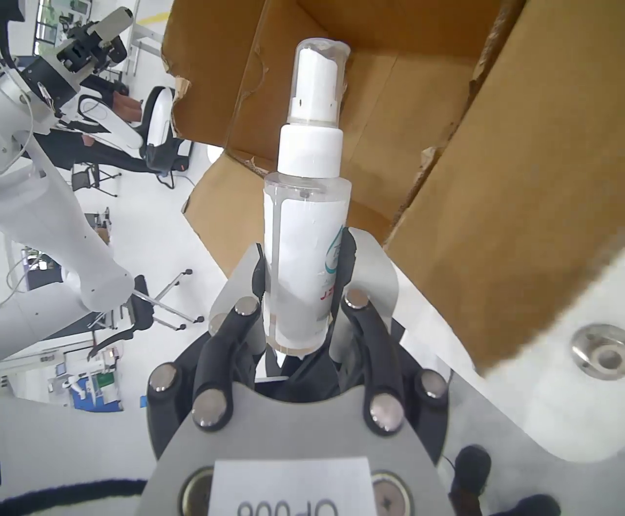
the point at 346,291 depth value: 3.5 inches
the point at 74,63 depth value: 10.1 inches
the point at 281,250 depth value: 4.2 inches
the point at 206,276 depth value: 82.4 inches
